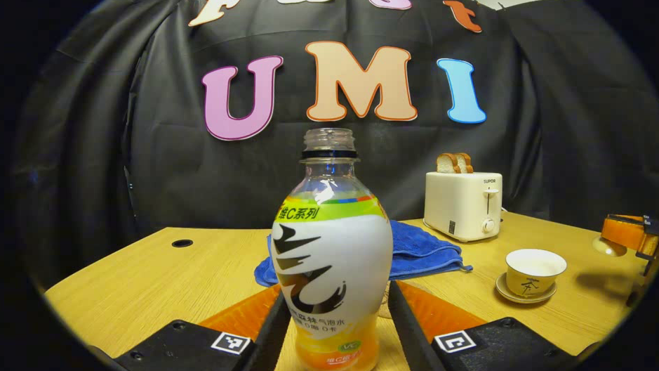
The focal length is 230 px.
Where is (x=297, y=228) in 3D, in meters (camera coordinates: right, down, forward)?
(-0.014, 0.021, 0.095)

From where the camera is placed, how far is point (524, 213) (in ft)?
2.288

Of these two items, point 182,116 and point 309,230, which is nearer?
point 309,230

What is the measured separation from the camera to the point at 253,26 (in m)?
0.634

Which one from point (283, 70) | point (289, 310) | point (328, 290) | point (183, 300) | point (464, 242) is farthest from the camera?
point (283, 70)

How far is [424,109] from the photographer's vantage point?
691 millimetres

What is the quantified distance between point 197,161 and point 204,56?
1.583 feet

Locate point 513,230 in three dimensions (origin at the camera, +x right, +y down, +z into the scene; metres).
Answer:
(0.512, 0.143, 0.466)

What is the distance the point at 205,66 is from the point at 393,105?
723 mm

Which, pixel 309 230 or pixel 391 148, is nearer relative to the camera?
pixel 309 230

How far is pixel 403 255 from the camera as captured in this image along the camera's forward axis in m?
0.329

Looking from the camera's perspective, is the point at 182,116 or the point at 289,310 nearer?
the point at 289,310

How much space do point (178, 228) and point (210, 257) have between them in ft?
1.038

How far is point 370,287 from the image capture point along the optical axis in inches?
3.89

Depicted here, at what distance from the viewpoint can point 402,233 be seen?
41.4 centimetres

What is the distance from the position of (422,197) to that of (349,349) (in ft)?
2.266

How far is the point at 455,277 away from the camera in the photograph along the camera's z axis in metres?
0.283

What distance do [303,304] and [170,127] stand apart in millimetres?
812

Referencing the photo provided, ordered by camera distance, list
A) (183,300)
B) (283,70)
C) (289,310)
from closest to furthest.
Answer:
(289,310), (183,300), (283,70)

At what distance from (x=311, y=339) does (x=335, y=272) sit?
6.8cm

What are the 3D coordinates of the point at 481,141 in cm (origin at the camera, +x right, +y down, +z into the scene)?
(56.0, -18.7, 68.3)

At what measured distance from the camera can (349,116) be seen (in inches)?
26.37

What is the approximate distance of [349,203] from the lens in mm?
101
